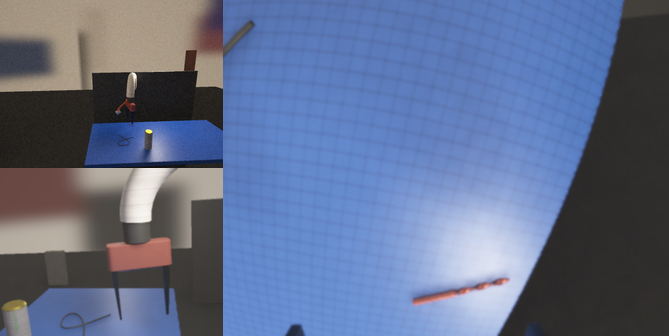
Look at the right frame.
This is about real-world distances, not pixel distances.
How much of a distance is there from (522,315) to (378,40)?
0.62m

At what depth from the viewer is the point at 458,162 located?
0.17 meters

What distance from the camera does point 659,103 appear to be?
1.187 ft

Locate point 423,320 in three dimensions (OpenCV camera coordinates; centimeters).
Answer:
(-1.5, 11.0, 19.5)

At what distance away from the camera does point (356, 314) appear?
186 mm

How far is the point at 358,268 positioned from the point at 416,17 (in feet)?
0.50

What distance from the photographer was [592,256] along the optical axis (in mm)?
438

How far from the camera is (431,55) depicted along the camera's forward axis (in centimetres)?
14.6

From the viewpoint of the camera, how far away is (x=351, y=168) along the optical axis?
0.16 metres

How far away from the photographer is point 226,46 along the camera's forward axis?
0.12 metres

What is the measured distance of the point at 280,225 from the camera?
0.16 meters

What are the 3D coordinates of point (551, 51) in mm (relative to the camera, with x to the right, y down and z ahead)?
(59, -67, 152)

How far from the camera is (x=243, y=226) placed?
0.510 ft

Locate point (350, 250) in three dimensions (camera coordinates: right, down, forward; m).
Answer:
(-0.060, 0.050, 0.171)
